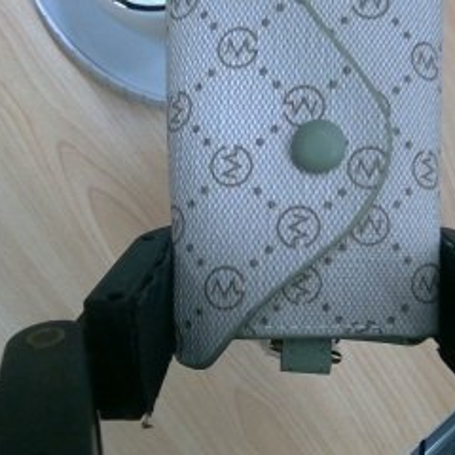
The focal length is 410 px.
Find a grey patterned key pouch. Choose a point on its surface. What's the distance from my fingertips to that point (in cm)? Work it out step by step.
Where the fingertips would meet: at (301, 251), depth ≈ 11.2 cm
Grey patterned key pouch: at (304, 116), depth ≈ 8.0 cm
Forward = object depth - fingertip depth = 8.0 - 11.2 = -3.2 cm
Right of the fingertips ≈ -0.2 cm
Down from the fingertips ≈ -2.8 cm
Total distance = sqrt(forward^2 + right^2 + down^2) = sqrt((-3.2)^2 + (-0.2)^2 + (-2.8)^2) = 4.3 cm
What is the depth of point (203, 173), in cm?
8.1
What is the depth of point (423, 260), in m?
0.084
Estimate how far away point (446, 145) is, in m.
0.289
